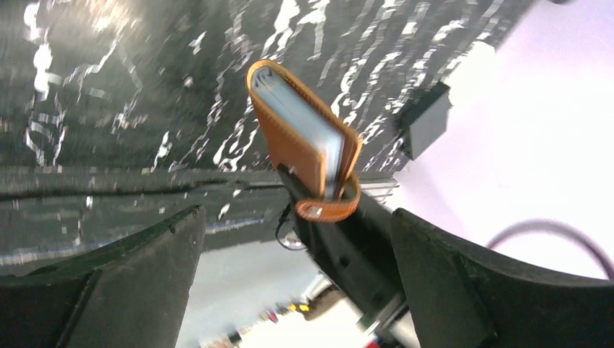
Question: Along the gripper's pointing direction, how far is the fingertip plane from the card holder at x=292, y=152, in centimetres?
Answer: 4.9

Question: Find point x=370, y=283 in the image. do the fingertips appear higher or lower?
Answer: higher

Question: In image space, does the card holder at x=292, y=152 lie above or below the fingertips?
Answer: above

